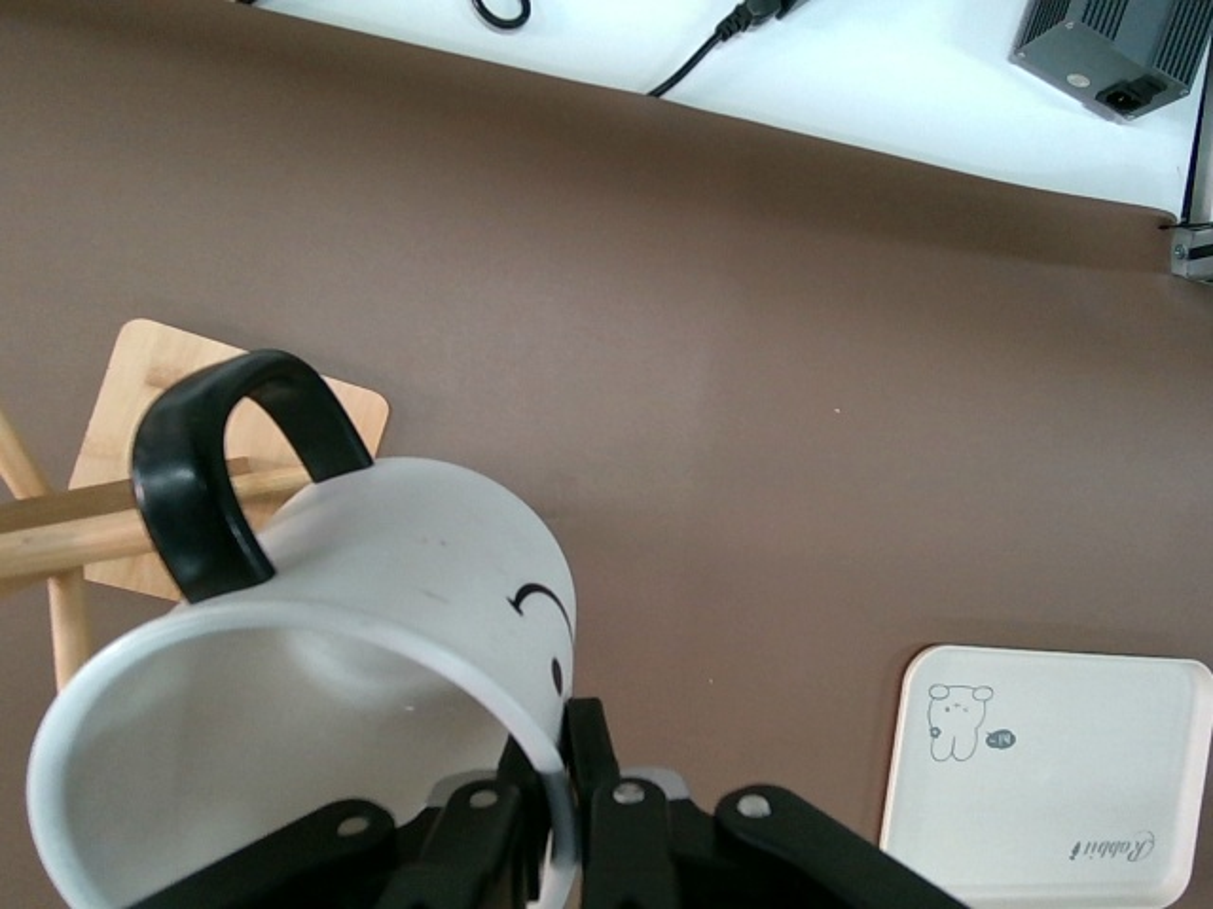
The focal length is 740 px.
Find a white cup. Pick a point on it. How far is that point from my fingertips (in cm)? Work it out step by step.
Where the fingertips would meet: pixel (566, 739), depth ≈ 16.4 cm
White cup: pixel (372, 671), depth ≈ 21.0 cm
Ahead = object depth - fingertip depth = 21.0 - 16.4 = 4.6 cm
Right of the fingertips ≈ -5.9 cm
Down from the fingertips ≈ -0.2 cm
Straight-line distance = √(ahead² + right² + down²) = √(4.6² + (-5.9)² + (-0.2)²) = 7.5 cm
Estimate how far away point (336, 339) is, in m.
0.47
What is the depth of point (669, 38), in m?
0.51
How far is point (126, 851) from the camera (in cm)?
14.0
